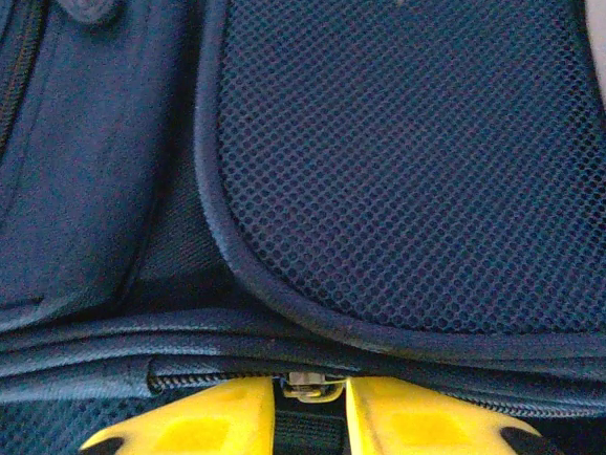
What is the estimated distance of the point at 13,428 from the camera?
0.119 meters

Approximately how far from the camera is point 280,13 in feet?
0.343

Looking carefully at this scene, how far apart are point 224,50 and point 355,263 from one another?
0.062 meters

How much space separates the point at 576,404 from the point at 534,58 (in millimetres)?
83

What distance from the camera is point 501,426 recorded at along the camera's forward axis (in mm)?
64

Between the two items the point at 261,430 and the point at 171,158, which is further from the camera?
the point at 171,158

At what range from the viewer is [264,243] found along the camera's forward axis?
0.087 meters

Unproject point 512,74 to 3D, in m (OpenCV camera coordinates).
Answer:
(0.053, -0.039, 0.103)

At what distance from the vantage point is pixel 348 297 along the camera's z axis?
3.37 inches

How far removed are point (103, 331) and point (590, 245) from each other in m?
0.113

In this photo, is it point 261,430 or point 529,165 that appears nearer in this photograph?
point 261,430

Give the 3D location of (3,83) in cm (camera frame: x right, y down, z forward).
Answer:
(-8.8, -4.2, 11.8)

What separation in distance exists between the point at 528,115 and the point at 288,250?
2.69 inches

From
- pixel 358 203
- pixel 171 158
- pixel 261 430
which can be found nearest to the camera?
pixel 261 430

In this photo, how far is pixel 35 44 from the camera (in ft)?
0.405

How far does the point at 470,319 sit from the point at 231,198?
0.185 ft

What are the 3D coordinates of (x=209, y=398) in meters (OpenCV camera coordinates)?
(-0.018, 0.032, 0.076)

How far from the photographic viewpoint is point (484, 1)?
0.354ft

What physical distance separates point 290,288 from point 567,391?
0.206 feet

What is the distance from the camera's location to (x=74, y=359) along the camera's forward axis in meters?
0.095

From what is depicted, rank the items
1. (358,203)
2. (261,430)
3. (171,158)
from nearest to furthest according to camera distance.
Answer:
(261,430) → (358,203) → (171,158)

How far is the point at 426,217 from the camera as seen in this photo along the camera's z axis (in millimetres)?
90
